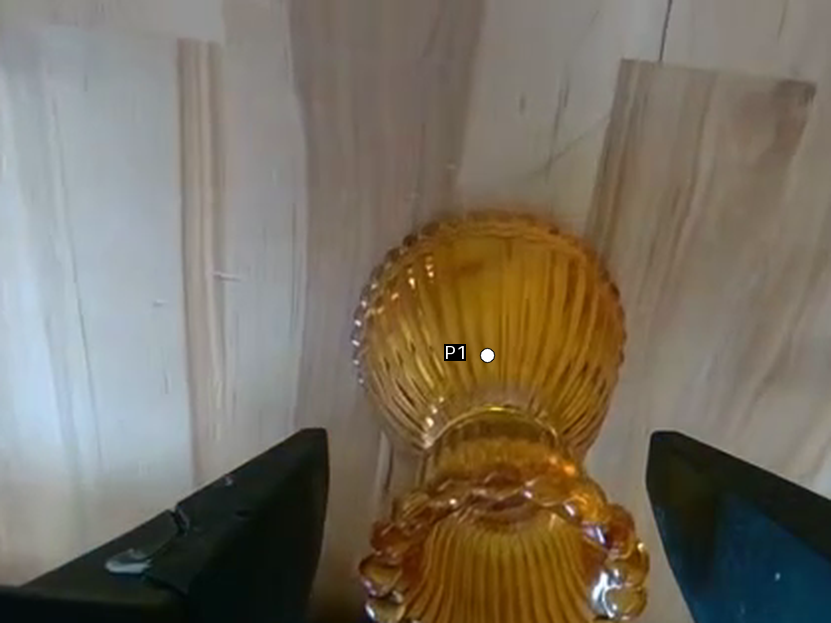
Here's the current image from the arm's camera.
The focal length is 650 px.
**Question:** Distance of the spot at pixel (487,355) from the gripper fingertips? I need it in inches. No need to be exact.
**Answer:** 1 inch

